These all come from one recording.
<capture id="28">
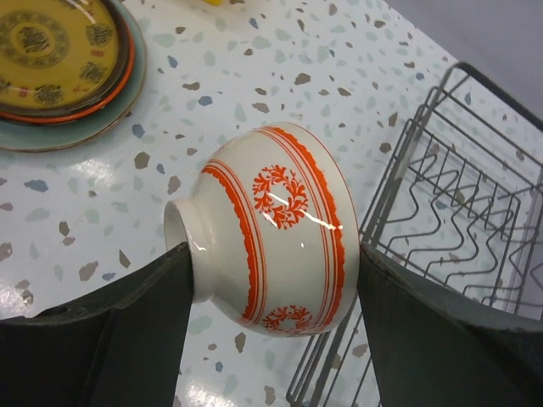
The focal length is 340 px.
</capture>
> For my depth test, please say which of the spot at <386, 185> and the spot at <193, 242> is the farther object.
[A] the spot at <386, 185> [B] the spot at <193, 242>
A
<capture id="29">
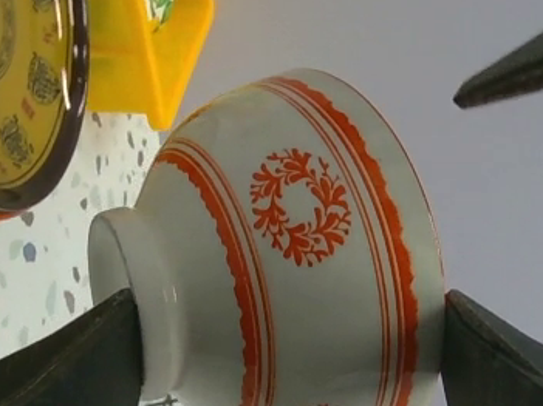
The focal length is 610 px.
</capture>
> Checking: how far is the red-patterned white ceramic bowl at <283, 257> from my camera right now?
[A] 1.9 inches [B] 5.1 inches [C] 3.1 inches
B
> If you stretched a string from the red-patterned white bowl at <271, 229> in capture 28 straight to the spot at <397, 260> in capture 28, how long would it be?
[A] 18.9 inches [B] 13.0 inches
B
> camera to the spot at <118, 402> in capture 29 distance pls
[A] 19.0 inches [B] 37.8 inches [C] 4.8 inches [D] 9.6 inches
C
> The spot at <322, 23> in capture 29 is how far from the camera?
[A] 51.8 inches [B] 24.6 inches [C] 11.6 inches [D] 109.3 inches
B
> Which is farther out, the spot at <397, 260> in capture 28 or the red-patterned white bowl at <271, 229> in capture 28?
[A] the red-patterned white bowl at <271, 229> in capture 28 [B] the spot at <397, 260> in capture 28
B
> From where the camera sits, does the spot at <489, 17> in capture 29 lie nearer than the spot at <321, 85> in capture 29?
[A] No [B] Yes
A
